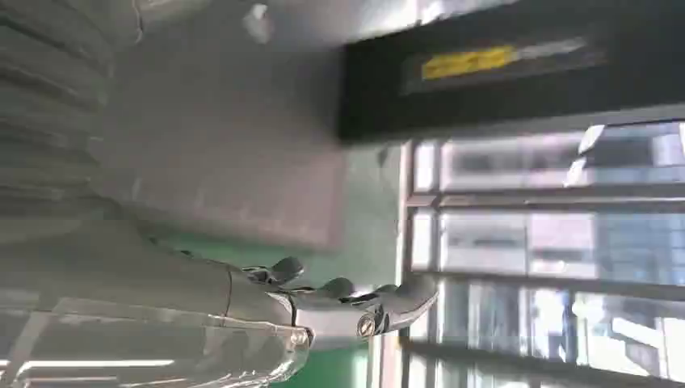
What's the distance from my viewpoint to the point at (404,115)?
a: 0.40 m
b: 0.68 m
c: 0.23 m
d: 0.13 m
a

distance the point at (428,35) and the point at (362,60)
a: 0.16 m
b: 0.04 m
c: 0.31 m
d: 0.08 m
d

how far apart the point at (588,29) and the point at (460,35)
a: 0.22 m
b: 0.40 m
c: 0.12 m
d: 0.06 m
c

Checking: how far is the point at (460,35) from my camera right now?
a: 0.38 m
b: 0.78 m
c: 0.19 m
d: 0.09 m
a

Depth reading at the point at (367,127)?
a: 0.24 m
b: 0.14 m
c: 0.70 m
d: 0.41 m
d

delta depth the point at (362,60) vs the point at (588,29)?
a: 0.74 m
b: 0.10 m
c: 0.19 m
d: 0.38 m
b

